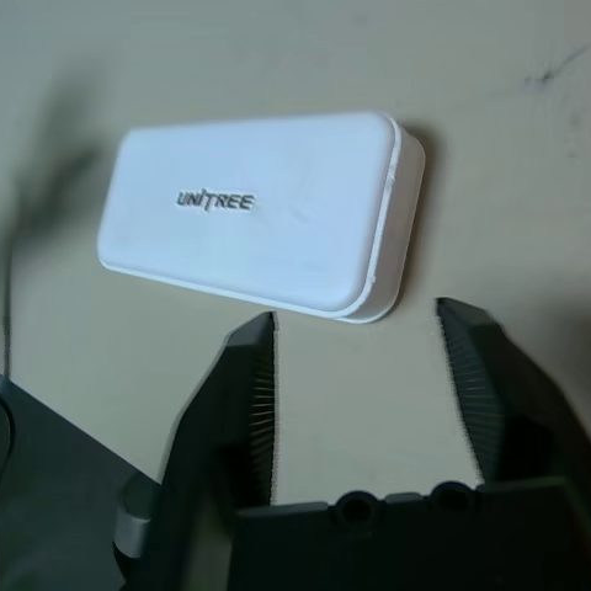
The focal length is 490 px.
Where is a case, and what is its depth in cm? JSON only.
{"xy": [262, 216], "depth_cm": 24.9}
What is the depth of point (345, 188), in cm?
22.2
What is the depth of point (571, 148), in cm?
19.4
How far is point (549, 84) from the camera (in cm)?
20.4
